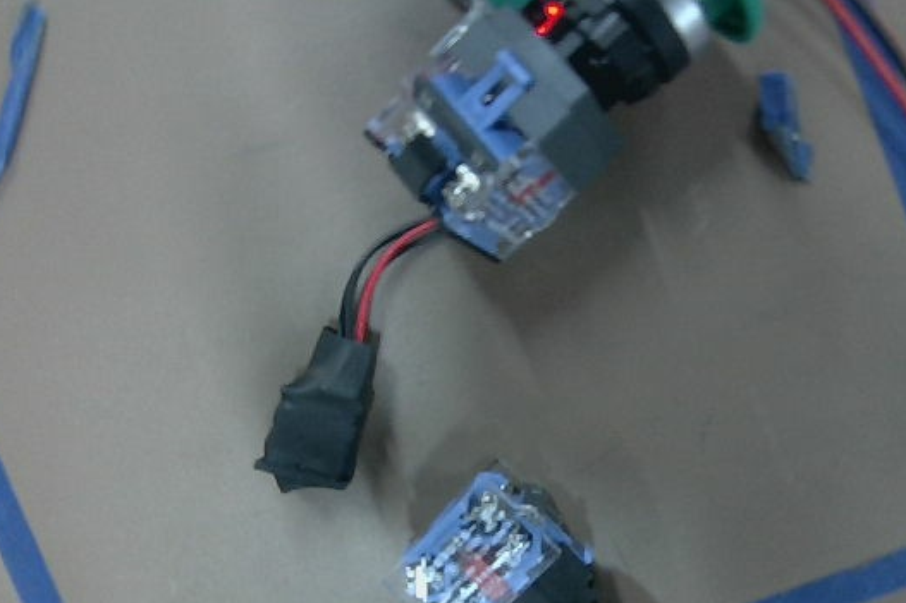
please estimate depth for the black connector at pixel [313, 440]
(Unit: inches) Estimated at 7.2 in.
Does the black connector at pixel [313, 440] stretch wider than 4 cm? nope
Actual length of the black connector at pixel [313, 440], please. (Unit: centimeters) Somewhere around 3.6 cm.
